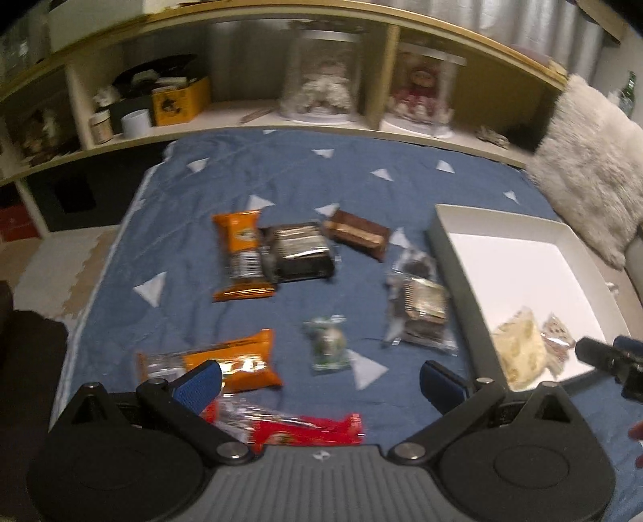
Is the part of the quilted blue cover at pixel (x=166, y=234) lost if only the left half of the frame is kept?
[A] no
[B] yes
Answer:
[A] no
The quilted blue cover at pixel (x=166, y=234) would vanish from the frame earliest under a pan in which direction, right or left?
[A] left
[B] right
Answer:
[B] right
